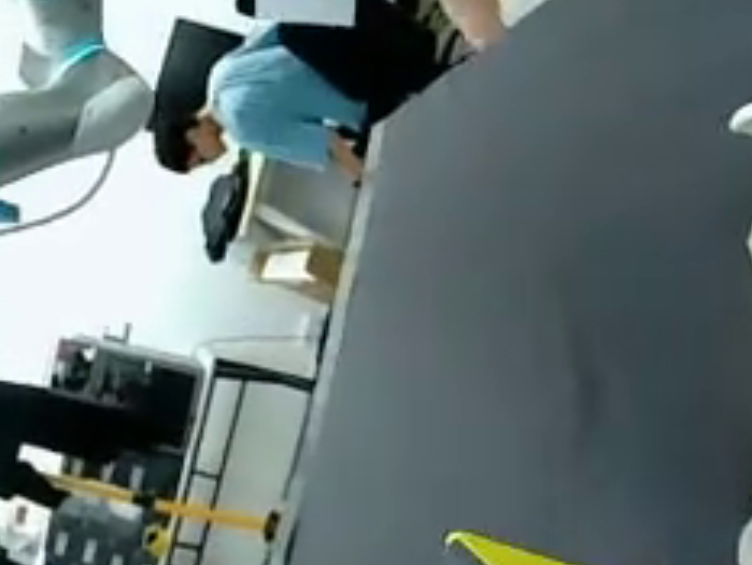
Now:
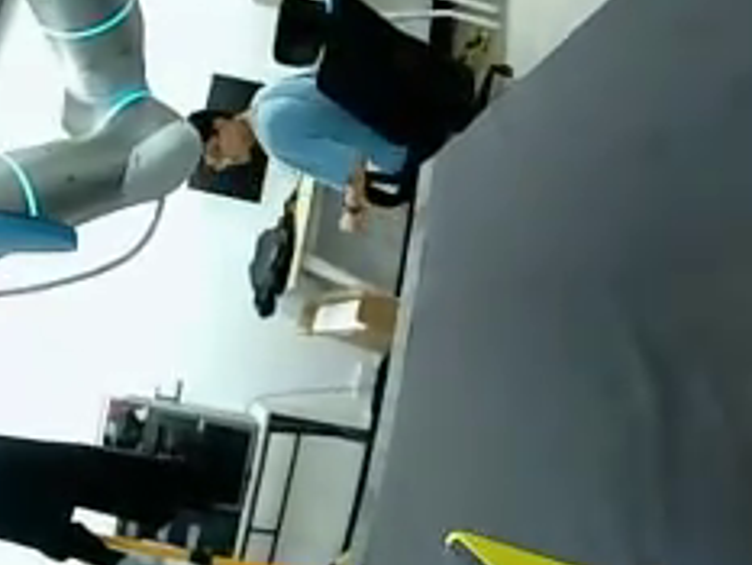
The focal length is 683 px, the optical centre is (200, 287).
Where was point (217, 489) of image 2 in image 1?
[162, 431]
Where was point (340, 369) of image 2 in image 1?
[287, 318]
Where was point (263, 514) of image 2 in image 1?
[206, 458]
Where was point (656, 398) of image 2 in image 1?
[578, 382]
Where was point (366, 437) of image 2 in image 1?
[308, 387]
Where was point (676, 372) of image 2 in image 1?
[598, 360]
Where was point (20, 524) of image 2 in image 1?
out of view
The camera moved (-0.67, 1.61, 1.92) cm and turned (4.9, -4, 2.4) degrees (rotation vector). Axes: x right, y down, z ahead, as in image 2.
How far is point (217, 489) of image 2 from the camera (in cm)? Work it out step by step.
Same point in image 1: (162, 431)
Lens distortion: small
Without the rotation = (162, 431) rotated by (-4.9, 4, -2.4) degrees = (217, 494)
Shift in y = 494 − 489 = 5 px, too small to triangulate
Depth ≈ 277.7 cm
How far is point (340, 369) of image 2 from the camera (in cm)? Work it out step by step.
Same point in image 1: (287, 318)
Lens distortion: small
Without the rotation = (287, 318) rotated by (-4.9, 4, -2.4) degrees = (339, 373)
Shift in y = 373 − 369 = 4 px, too small to triangulate
Depth ≈ 326.8 cm
